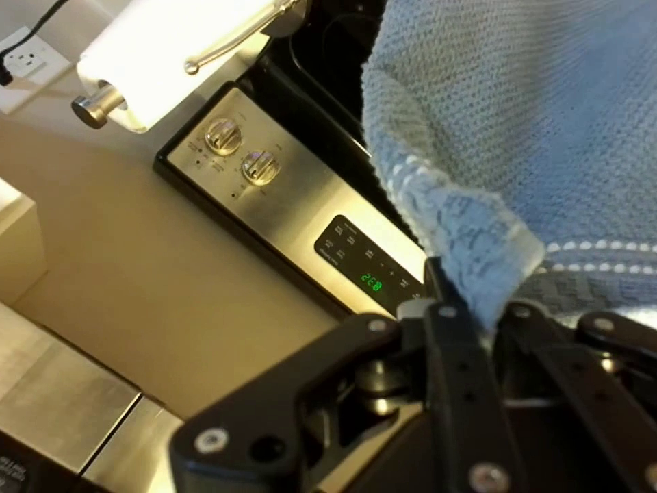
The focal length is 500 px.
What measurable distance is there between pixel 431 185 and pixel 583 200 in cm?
5.6

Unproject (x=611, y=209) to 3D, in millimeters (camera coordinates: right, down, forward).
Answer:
(94, -12, 160)

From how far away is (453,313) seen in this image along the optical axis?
127 mm

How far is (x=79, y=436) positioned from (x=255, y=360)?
443mm

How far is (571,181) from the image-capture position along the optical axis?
0.17 metres

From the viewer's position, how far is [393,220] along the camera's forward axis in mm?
816

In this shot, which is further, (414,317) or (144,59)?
(144,59)

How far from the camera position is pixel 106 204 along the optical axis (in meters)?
0.75

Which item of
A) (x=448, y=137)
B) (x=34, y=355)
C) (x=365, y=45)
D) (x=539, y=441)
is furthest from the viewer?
(x=365, y=45)

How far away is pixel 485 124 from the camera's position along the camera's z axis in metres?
0.18

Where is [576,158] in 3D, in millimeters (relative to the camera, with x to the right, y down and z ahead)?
(86, -30, 167)

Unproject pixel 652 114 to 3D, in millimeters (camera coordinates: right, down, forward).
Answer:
(109, -45, 161)

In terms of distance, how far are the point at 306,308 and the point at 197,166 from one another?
0.915 ft

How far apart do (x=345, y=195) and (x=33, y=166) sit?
43.8cm

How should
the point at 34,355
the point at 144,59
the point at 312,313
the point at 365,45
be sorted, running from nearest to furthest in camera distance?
the point at 34,355 → the point at 144,59 → the point at 365,45 → the point at 312,313

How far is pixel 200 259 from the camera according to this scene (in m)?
0.78

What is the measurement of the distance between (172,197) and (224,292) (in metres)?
0.16

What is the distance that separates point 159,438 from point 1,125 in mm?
574

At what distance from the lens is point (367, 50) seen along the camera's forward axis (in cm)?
74.1

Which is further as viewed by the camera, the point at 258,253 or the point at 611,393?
the point at 258,253

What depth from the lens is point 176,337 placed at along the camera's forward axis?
744 mm

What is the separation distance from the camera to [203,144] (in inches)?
29.07
